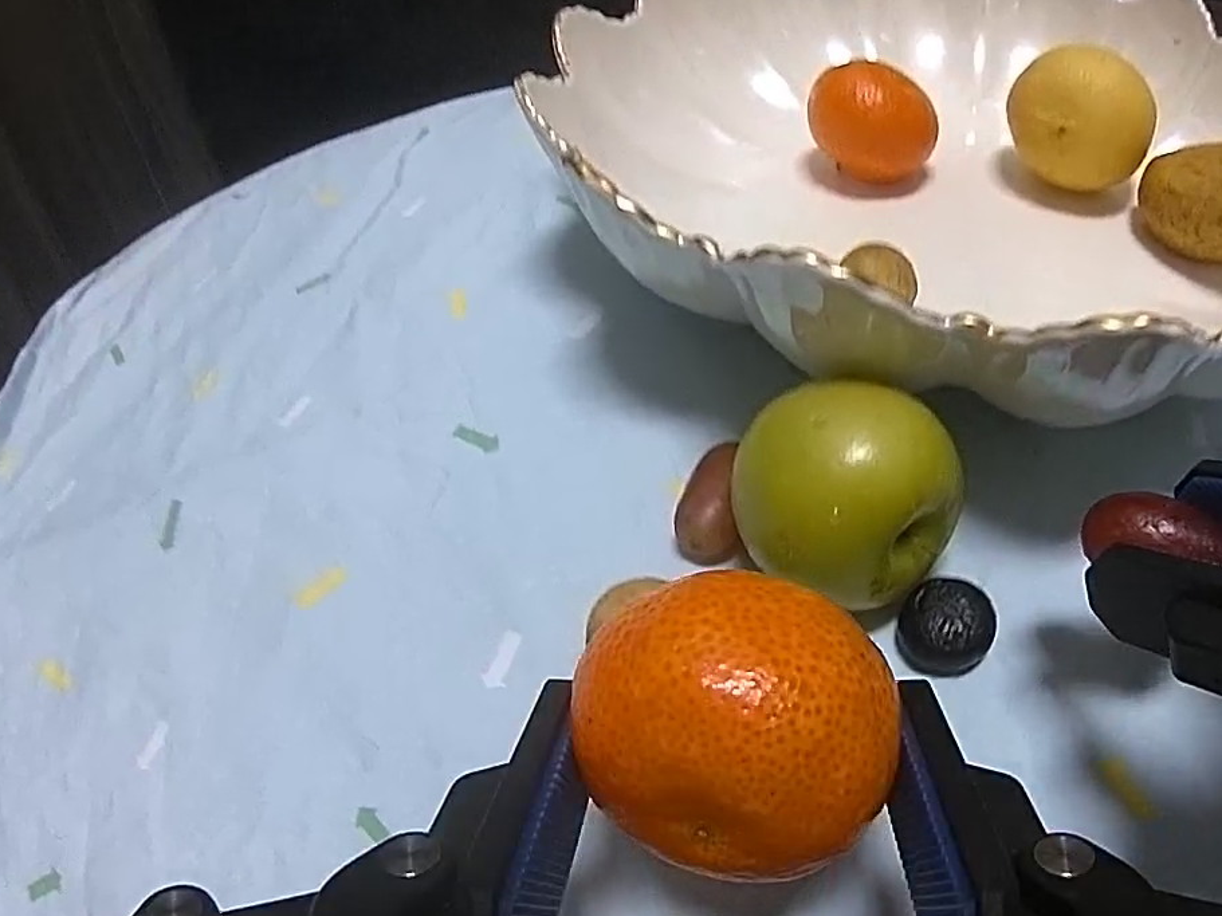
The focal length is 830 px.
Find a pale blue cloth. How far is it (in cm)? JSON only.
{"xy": [315, 479], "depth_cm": 21.3}
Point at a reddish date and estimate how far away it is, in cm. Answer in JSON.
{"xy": [1150, 521], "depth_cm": 13.4}
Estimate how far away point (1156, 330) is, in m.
0.133
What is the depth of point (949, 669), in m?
0.168
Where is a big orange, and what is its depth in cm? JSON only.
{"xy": [733, 708], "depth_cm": 9.5}
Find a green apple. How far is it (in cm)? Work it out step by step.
Pixel: (845, 479)
Opposite edges: (742, 440), (952, 534)
Size in pixels = sqrt((952 - 742)^2 + (534 - 440)^2) = 230 px
True size ≈ 4.7 cm
Depth = focal length * true size / size in pixels = 830 * 4.7 / 230 = 17.0 cm
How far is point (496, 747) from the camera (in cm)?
16.4
